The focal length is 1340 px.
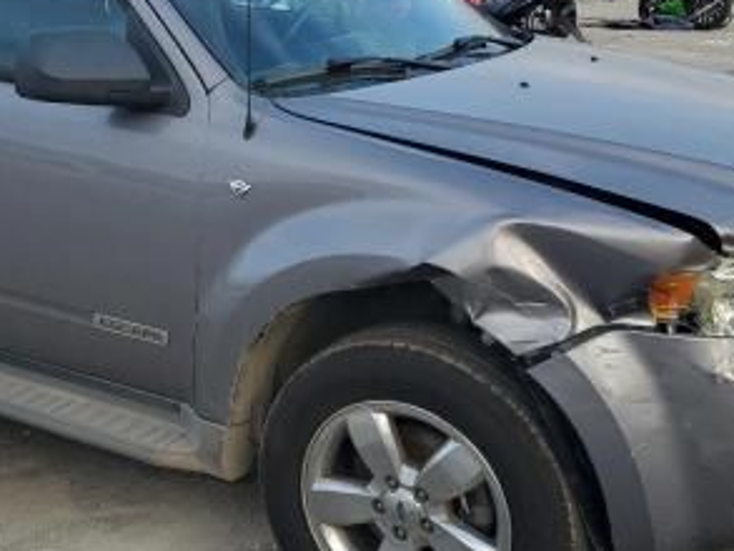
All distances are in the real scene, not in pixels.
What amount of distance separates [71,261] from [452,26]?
55.5 inches

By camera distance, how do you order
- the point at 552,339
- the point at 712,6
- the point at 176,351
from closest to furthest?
the point at 552,339 < the point at 176,351 < the point at 712,6

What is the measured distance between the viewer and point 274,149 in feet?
10.2

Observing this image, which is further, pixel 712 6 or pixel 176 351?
pixel 712 6

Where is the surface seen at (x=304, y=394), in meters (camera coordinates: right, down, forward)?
(-0.14, 0.27, 3.09)

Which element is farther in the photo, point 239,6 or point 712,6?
point 712,6

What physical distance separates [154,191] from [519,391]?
1.01m

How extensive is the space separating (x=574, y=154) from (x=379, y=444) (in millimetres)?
771

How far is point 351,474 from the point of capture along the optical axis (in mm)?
3165

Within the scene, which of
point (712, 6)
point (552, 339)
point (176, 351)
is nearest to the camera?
point (552, 339)

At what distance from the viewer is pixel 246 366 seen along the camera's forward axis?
3218mm

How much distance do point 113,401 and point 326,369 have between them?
0.72 metres

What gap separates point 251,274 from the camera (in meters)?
3.12

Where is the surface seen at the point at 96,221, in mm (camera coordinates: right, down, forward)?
(-681, -135, 3336)

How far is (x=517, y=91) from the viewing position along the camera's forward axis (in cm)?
347

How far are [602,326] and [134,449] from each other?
126 centimetres

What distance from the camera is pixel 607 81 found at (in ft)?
12.3

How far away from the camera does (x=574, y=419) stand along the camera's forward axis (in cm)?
278

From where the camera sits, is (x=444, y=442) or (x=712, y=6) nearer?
(x=444, y=442)

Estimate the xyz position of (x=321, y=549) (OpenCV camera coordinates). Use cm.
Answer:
(-11, 65, 319)

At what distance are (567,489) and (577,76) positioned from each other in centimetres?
136

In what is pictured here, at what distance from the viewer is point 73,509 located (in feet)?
12.5

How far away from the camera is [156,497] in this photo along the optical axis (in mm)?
3916
